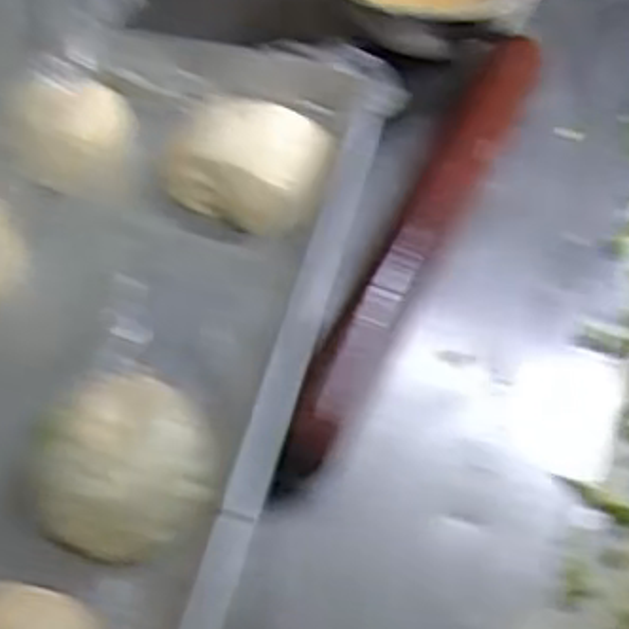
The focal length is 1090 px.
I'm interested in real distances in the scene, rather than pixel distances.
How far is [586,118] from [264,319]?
0.258 metres

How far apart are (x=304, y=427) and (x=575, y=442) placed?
0.133m

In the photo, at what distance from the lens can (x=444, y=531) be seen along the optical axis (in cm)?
52.1

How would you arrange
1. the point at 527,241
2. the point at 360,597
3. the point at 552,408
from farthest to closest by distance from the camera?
the point at 527,241 → the point at 552,408 → the point at 360,597

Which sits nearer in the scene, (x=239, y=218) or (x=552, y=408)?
(x=552, y=408)

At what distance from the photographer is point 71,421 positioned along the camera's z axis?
504 mm

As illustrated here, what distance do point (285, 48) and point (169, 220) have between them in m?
0.125

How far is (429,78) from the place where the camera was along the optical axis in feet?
2.328

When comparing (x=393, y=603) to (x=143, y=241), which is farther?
(x=143, y=241)

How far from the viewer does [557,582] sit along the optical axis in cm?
50.4

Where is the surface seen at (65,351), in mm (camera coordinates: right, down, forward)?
(-132, 19, 586)

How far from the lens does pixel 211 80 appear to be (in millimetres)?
666

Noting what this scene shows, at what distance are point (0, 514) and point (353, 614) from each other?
0.630 ft

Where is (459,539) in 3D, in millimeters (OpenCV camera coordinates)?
(67, 102, 518)

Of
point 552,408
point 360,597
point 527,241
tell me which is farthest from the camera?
point 527,241

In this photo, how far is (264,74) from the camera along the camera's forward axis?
2.152 feet

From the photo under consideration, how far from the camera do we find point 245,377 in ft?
1.850

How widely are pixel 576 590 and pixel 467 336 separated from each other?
143mm

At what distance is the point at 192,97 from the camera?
0.672 meters

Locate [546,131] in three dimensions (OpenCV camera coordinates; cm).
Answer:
(14.5, -11.4, 67.4)

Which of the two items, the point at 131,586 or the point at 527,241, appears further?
the point at 527,241

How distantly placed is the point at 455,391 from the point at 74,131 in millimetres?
271

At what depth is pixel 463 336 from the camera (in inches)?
23.04
